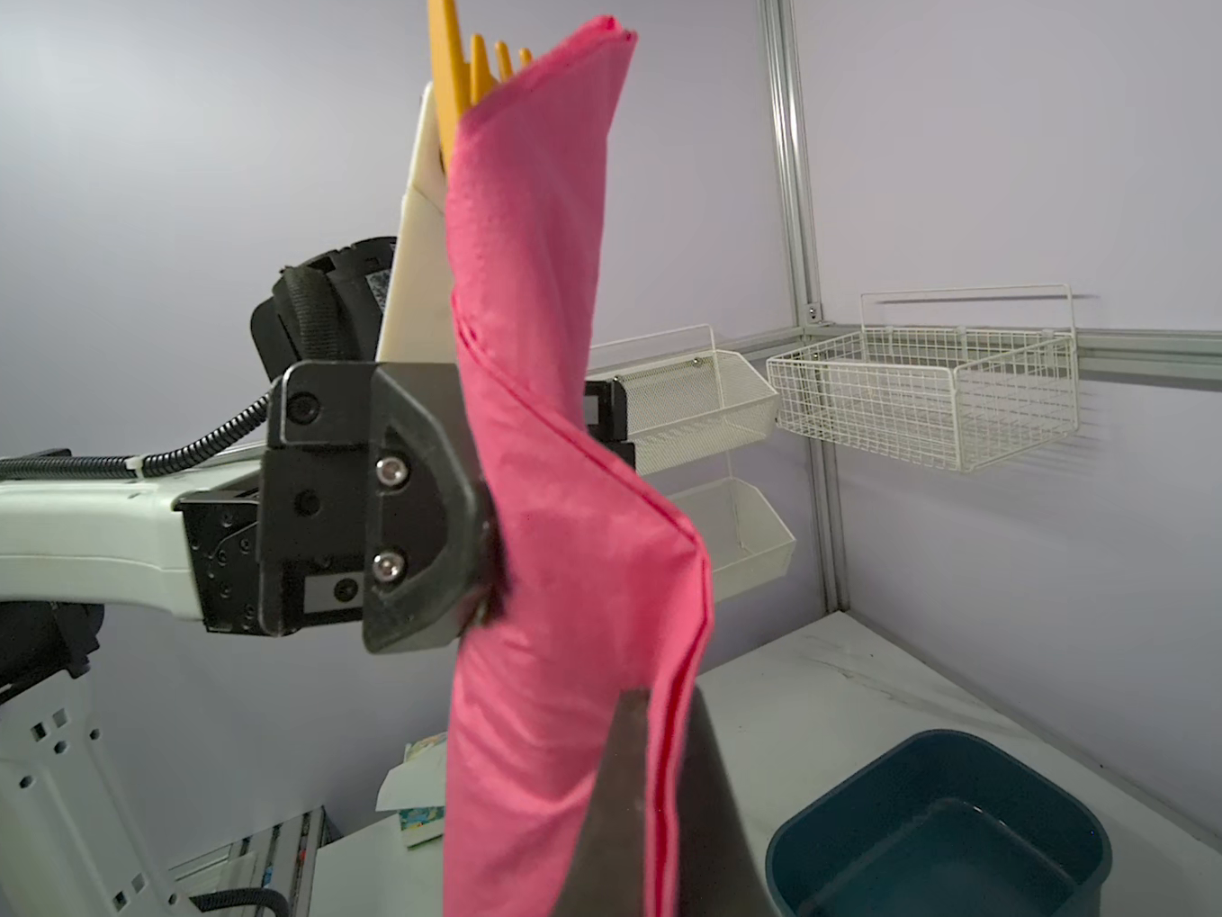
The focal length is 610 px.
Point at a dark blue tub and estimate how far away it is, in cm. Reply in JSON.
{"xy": [937, 830], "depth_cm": 54.4}
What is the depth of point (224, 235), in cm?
62.0
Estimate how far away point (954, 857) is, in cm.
52.0
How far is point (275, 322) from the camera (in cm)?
24.2
